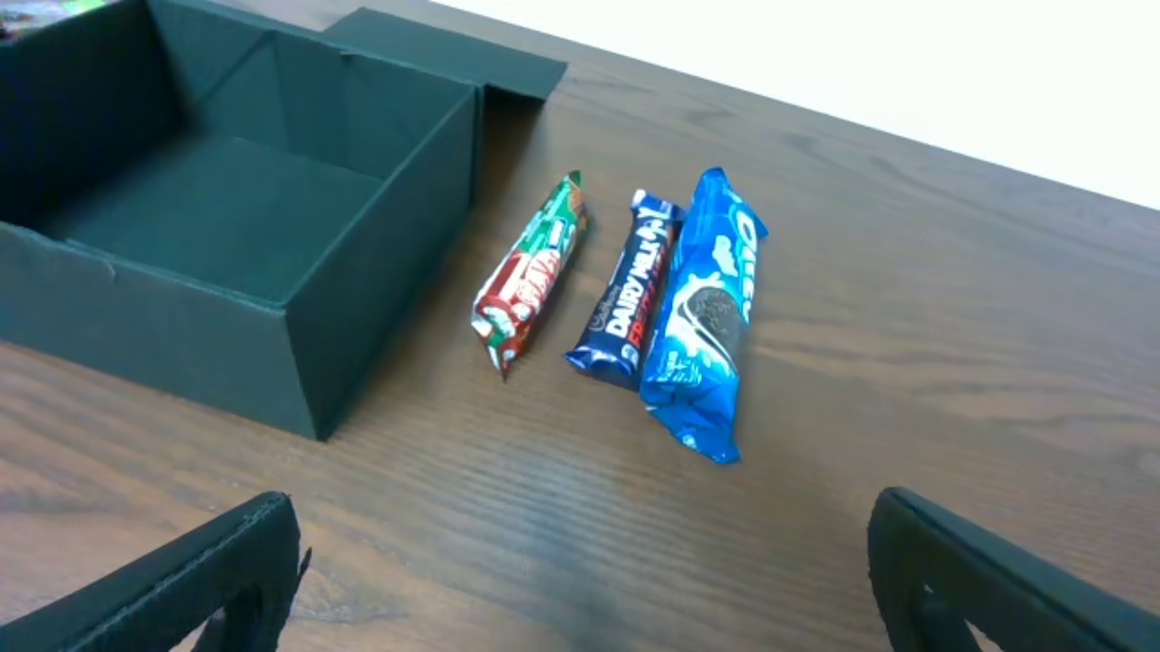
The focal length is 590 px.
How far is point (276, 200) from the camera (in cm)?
33.3
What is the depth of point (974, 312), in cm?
38.6
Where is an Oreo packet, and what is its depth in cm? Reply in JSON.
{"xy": [691, 379], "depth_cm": 24.7}
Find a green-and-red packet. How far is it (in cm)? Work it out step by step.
Position in the image: (517, 288)
Opposite edges: (506, 255), (554, 281)
Span in the image = √((554 − 506)² + (281 − 255)²) = 55 px
Actual span ≈ 2.7 cm
Depth = focal length × actual span ÷ span in the image = 590 × 2.7 ÷ 55 = 29.0 cm
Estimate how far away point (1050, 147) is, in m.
0.531
